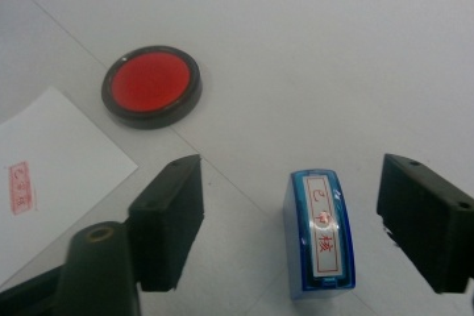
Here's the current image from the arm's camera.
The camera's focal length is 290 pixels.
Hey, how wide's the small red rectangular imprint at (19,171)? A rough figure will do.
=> around 13 mm
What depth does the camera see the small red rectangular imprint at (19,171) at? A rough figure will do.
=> around 183 mm
